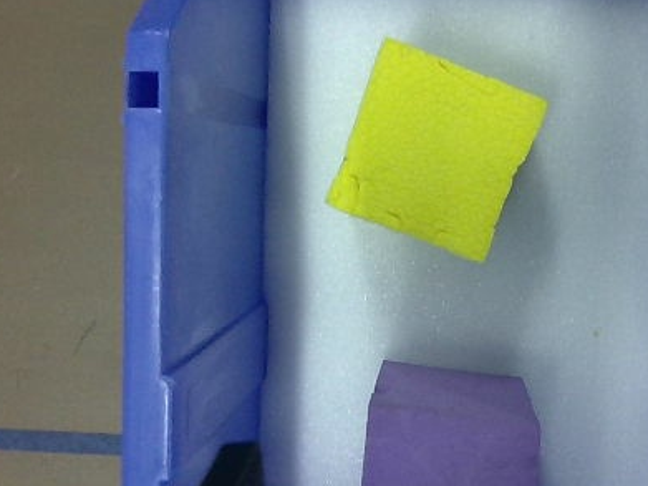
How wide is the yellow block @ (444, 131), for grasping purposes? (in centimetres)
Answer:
5.5
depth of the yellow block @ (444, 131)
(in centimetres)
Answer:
25.7
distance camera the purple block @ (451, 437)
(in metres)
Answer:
0.259
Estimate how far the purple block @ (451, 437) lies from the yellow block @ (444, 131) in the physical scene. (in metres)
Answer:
0.103
